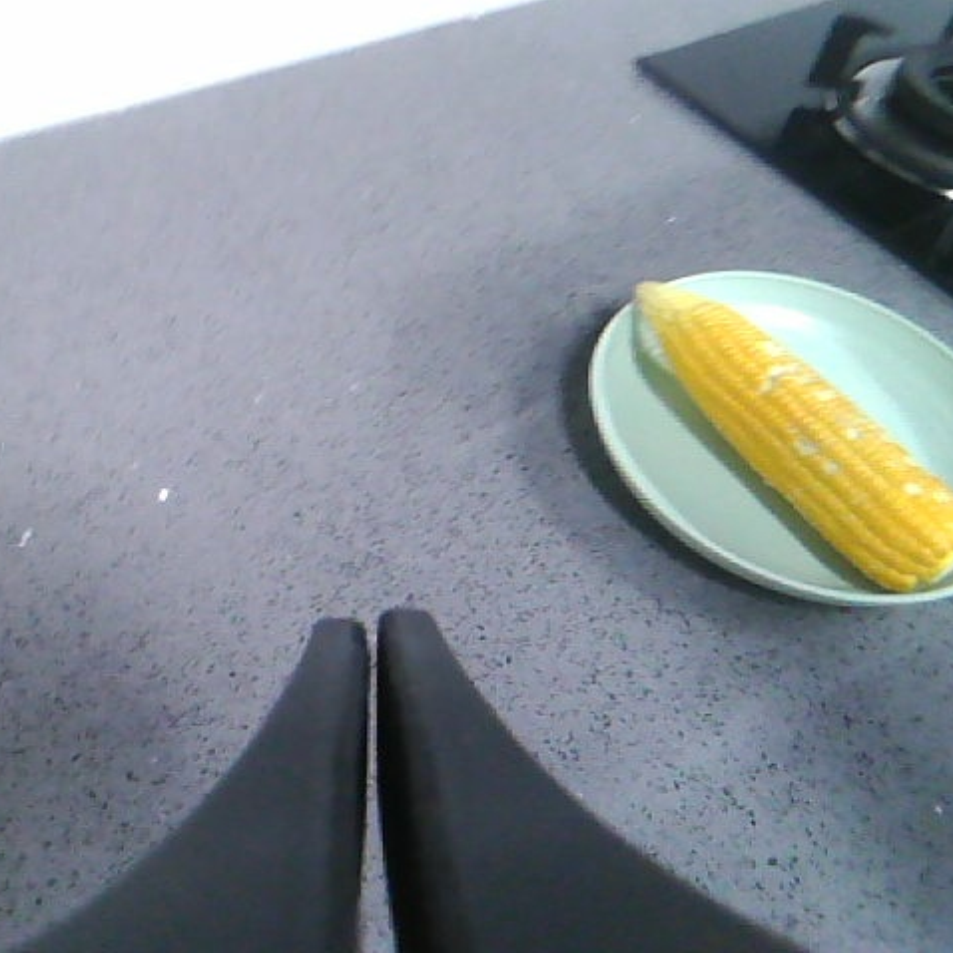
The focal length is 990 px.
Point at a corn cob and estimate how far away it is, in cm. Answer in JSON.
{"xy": [892, 515], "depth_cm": 39.4}
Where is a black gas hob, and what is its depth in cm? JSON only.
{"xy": [888, 100], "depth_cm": 66.0}
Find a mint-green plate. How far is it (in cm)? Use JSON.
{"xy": [892, 365], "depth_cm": 50.3}
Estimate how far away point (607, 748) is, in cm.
36.9
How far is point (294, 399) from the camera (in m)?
0.469
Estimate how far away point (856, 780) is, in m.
0.370
